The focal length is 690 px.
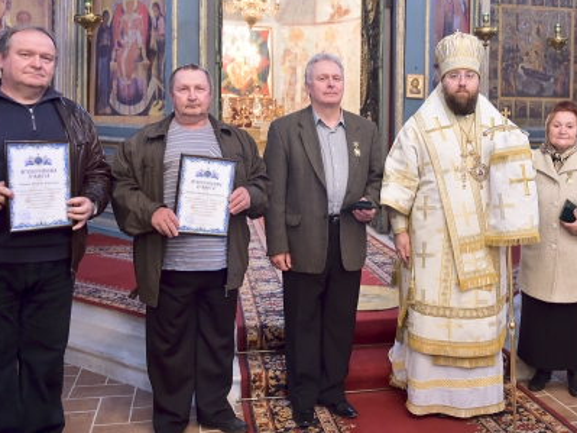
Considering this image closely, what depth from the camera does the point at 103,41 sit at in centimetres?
932

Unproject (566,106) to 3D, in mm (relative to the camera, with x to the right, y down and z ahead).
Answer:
(1670, -660, 4065)

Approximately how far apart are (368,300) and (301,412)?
64.2 inches

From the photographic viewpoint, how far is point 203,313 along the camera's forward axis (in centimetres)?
375

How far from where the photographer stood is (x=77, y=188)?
130 inches

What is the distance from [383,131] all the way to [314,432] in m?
5.01

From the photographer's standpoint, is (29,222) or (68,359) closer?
(29,222)

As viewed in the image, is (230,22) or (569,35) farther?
(230,22)

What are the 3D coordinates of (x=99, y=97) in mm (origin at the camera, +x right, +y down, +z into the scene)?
(-2553, -1606, 9501)

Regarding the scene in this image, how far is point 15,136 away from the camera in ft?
10.3

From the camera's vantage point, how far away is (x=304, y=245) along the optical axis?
12.4 ft

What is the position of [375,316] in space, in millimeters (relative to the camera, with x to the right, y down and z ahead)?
(628, 720, 5020)

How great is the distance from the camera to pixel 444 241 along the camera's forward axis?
3.86m

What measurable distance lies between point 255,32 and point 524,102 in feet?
29.9

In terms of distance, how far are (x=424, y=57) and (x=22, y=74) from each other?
19.5ft

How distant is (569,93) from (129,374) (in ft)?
31.0

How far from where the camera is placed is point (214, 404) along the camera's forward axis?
3936 millimetres

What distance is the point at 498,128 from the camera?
12.6 feet

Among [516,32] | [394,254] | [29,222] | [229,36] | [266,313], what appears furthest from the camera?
[229,36]

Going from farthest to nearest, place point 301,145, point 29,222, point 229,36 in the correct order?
point 229,36, point 301,145, point 29,222

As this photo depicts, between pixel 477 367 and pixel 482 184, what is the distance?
1.05 m

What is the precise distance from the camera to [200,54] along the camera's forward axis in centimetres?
797

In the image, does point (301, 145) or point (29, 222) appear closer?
point (29, 222)
